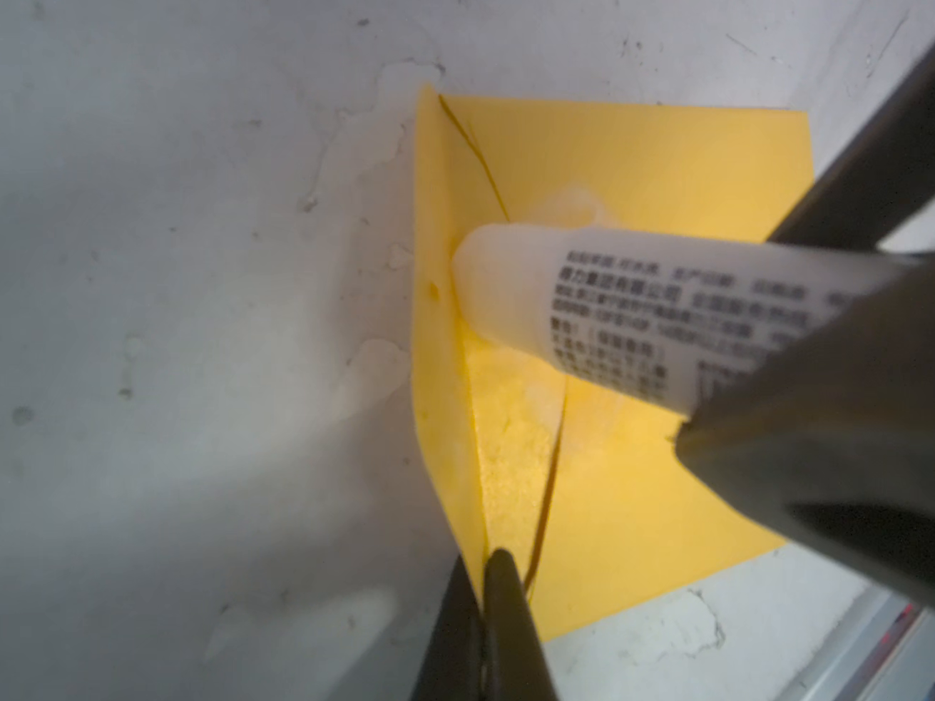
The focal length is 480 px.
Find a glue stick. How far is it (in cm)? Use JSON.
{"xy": [658, 316], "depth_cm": 6.4}
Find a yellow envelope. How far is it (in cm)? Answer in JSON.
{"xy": [692, 171], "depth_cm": 12.2}
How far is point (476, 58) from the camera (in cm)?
10.3
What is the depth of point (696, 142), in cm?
12.3
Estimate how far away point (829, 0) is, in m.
0.151
